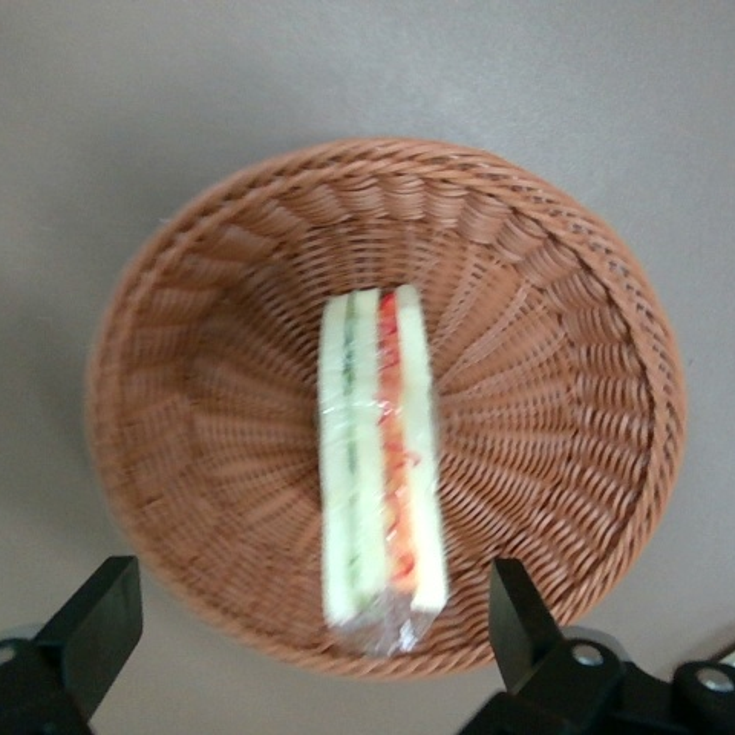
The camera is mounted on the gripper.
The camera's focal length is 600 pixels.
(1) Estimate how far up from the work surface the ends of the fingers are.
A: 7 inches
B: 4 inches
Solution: A: 7 inches
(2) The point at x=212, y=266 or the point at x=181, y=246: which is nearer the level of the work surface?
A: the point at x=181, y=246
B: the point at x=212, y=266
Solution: B: the point at x=212, y=266
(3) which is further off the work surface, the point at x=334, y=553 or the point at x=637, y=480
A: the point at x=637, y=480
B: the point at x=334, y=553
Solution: B: the point at x=334, y=553
